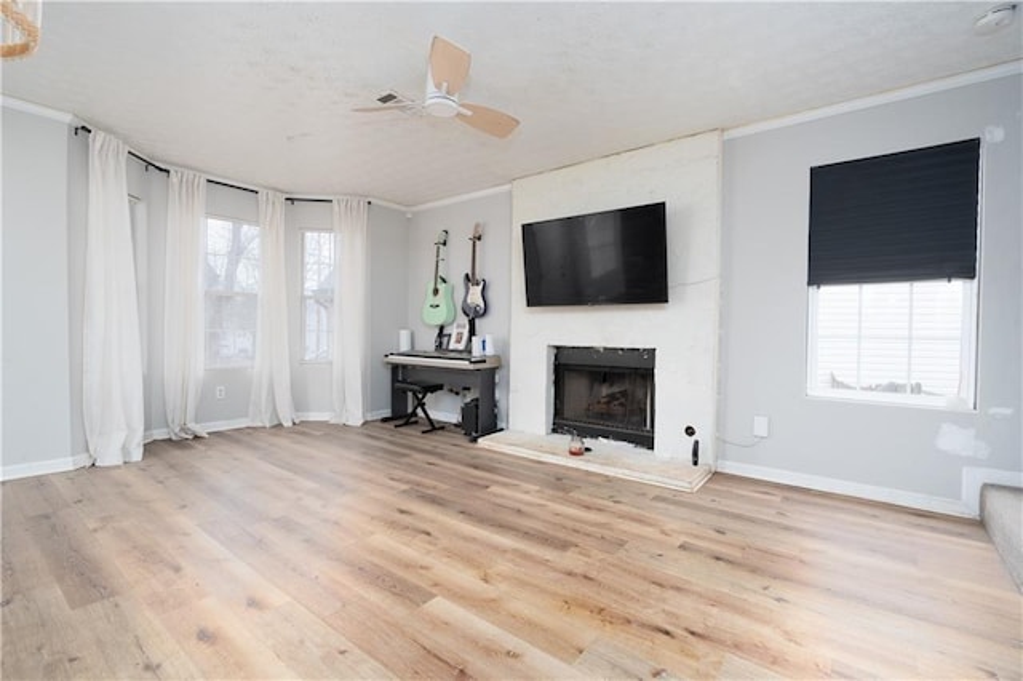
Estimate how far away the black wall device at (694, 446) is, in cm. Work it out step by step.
Edge pixels: (688, 425), (697, 466)
Actual size ≈ 31.8 cm
Size in pixels = √((697 − 688)² + (466 − 425)²) = 42 px
Focal length ≈ 460 px
Distance from the camera = focal length × actual size ÷ size in pixels = 460 × 31.8 ÷ 42 = 348.3 cm
